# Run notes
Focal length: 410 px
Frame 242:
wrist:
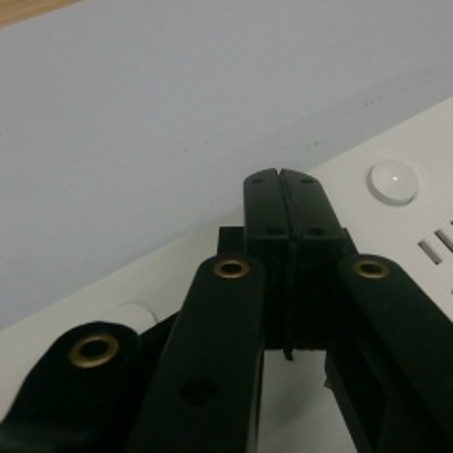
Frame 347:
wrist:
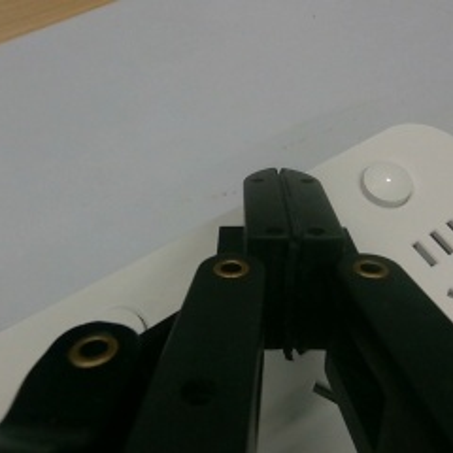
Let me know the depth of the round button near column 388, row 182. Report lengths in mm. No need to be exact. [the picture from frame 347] 121
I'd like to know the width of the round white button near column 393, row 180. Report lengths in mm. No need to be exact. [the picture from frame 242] 16
